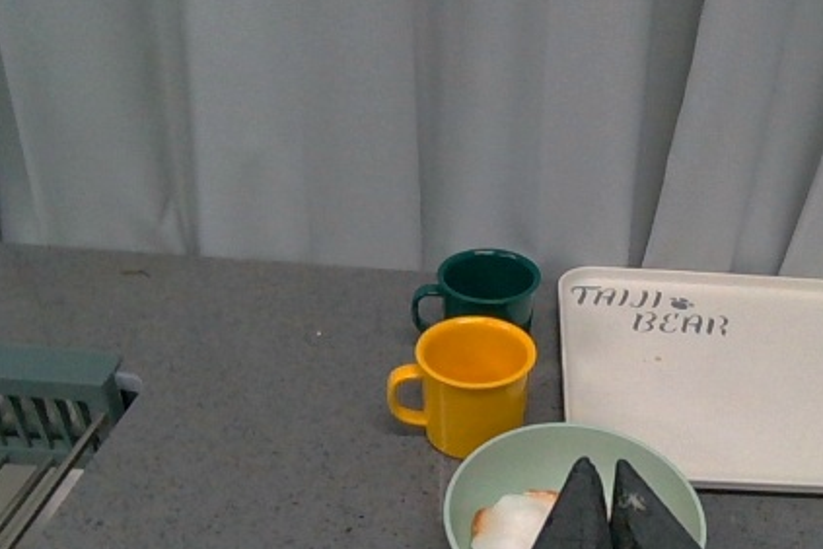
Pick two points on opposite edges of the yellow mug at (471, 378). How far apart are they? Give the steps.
True span ≈ 9.3 cm
Edges: (427, 435), (514, 325)
Span in the image = √((514 − 427)² + (435 − 325)²) = 140 px
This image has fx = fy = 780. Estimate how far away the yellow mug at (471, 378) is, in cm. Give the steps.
Distance from the camera = focal length × true span ÷ span in the image = 780 × 9.3 ÷ 140 = 51.8 cm
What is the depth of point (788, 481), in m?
0.497
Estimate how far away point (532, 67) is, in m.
0.622
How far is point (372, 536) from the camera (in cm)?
45.4
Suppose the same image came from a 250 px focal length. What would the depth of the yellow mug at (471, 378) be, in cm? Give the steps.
Distance from the camera = focal length × true span ÷ span in the image = 250 × 9.3 ÷ 140 = 16.6 cm
